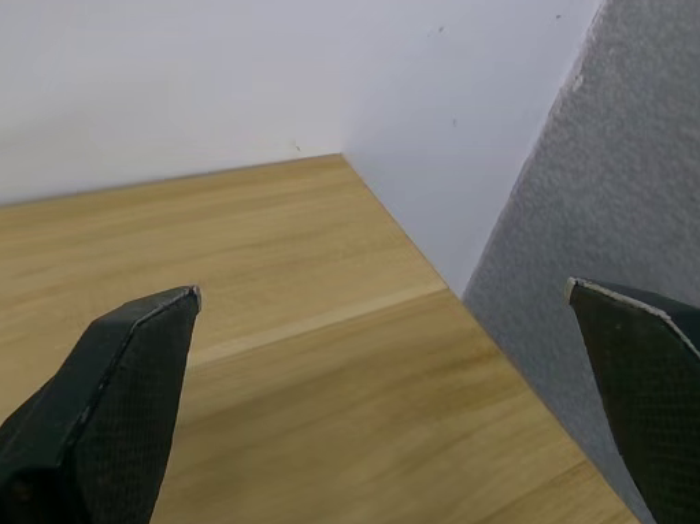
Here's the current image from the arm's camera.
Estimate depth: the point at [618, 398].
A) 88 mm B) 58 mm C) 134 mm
A)

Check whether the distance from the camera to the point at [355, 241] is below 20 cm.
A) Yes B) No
B)

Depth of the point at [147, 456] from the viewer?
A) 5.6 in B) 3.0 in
B)

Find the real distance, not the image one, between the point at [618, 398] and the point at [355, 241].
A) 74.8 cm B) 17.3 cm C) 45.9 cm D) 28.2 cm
B)

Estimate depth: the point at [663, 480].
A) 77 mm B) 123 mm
A)

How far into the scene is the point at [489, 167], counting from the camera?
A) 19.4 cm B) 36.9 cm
B)

